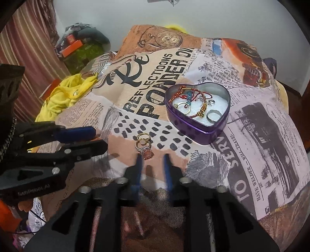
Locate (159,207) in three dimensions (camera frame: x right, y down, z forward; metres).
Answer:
(0.009, 0.085, 0.109)

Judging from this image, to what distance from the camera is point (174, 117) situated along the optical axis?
0.530 feet

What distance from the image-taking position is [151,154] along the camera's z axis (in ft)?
0.501

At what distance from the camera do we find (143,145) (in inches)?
6.41

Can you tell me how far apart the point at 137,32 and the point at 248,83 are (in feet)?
1.891

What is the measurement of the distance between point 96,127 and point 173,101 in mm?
127

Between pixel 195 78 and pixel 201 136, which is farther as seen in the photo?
pixel 195 78

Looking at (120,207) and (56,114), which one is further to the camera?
(56,114)

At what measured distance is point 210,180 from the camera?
0.113 meters

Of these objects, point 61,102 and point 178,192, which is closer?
point 178,192

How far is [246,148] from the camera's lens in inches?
4.68

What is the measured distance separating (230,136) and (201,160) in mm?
58

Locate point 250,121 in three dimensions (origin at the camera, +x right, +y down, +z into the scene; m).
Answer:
(0.157, -0.012, 0.141)

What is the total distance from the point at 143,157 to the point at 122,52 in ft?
1.796

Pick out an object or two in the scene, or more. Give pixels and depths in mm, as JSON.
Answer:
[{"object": "printed newspaper-pattern cloth", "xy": [251, 136], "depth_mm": 126}, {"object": "purple heart-shaped tin", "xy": [195, 126], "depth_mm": 133}]

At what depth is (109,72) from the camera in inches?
10.87

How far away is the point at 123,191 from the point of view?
0.072 meters

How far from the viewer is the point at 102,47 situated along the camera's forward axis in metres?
1.368
